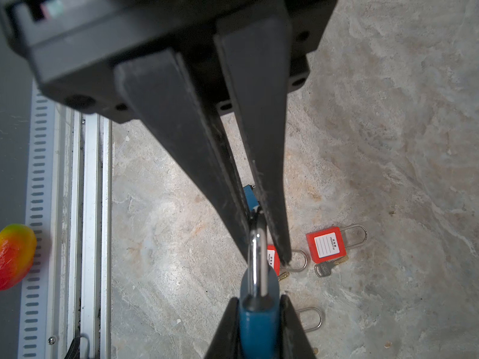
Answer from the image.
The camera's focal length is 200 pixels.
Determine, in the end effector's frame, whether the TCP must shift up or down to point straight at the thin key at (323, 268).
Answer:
down
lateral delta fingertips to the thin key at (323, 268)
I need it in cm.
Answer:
right 10.6 cm
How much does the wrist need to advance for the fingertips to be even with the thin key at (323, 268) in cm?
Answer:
15.9 cm
